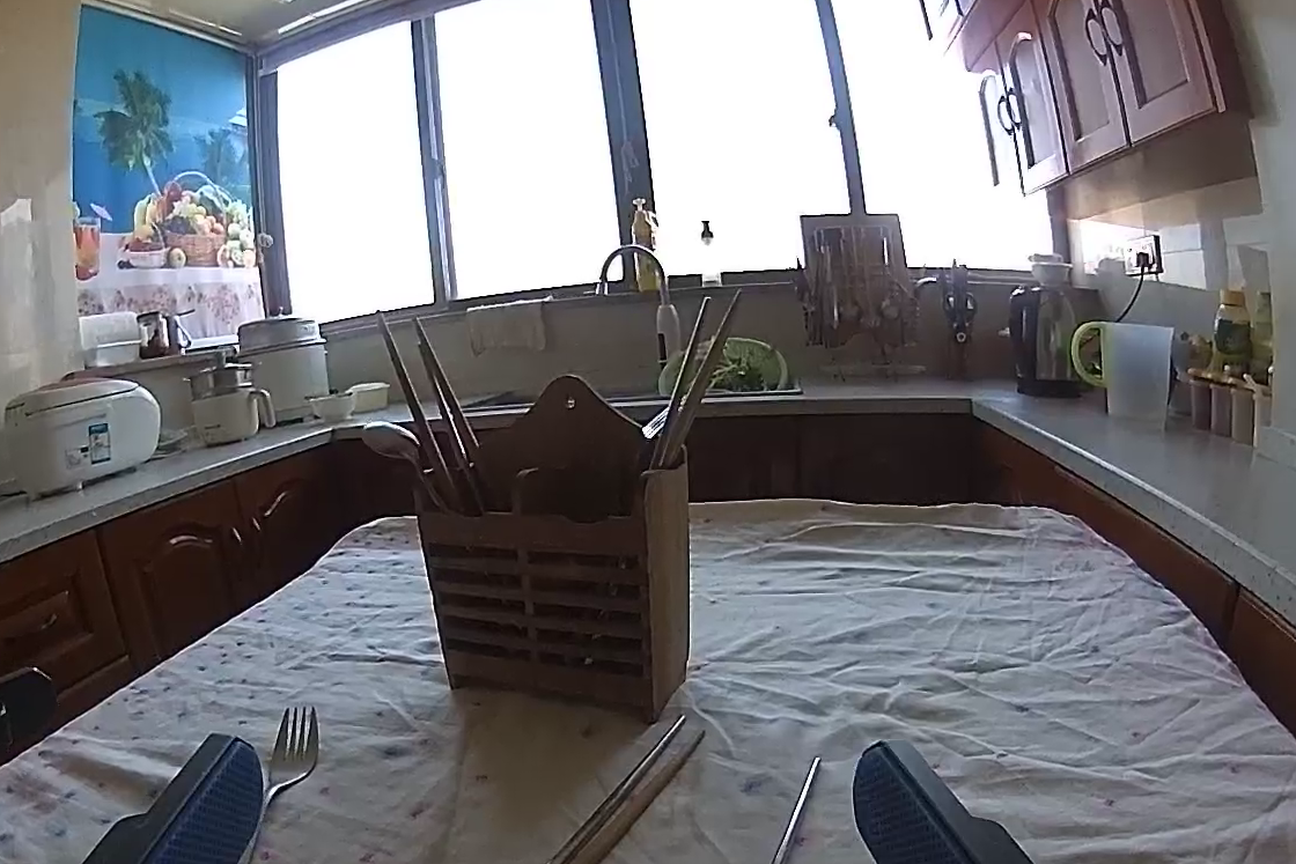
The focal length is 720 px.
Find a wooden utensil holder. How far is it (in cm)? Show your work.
Position in the image: (540, 604)
Endpoints: (435, 613), (688, 585)
Apparent size = sqrt((688 - 435)**2 + (613 - 585)**2) = 255 px
True size ~ 15.4 cm
Distance from the camera = focal length * true size / apparent size = 720 * 15.4 / 255 = 43.5 cm
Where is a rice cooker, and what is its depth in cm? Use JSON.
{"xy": [72, 432], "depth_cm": 116.4}
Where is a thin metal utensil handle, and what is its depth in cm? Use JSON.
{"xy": [611, 802], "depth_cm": 31.8}
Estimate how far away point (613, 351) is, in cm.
192.6
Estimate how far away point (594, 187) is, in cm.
202.4
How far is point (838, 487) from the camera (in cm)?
133.7
